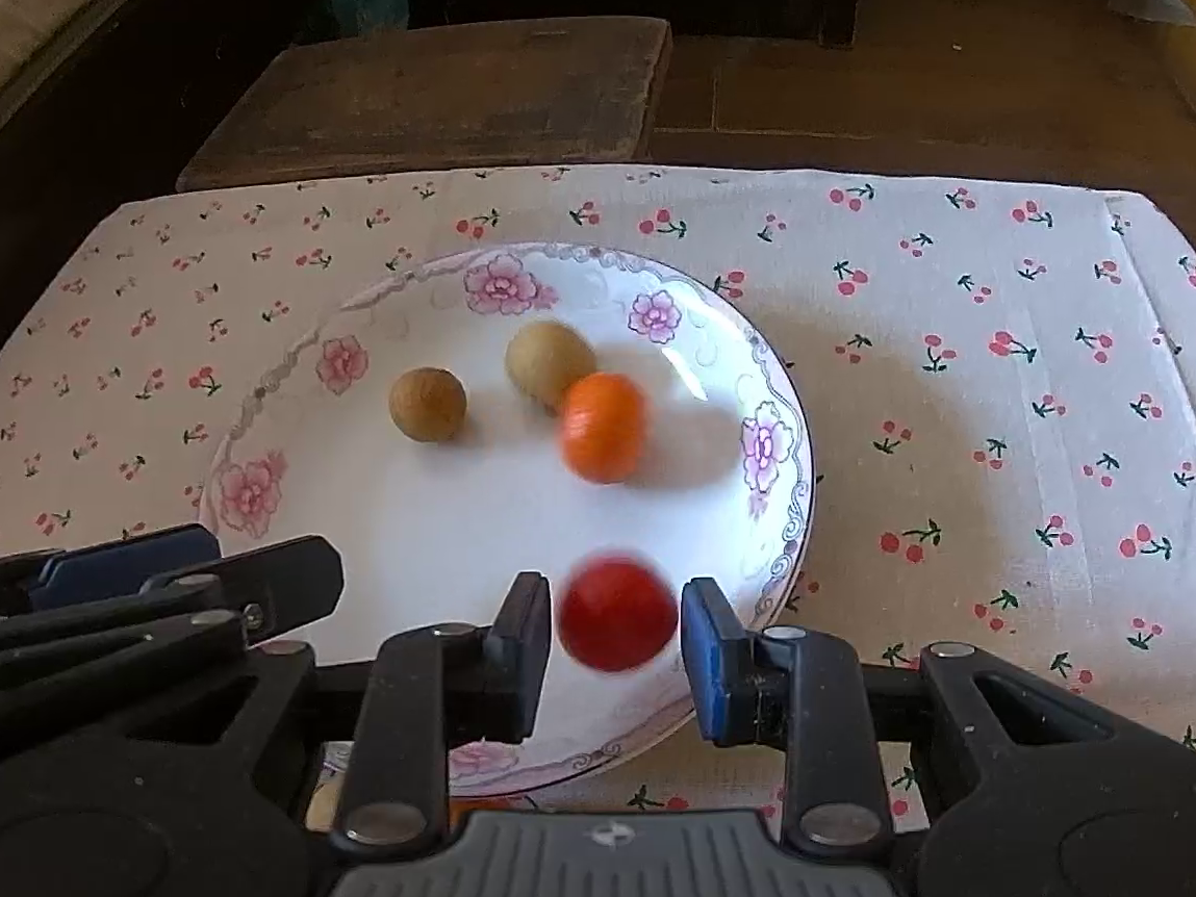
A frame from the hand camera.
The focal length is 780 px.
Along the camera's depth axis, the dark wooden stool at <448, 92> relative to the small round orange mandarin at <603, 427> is farther.
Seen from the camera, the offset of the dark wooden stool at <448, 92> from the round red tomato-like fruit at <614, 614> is 9 centimetres to the left, 22 centimetres up and 27 centimetres forward.
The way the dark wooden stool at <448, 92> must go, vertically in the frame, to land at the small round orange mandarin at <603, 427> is down.
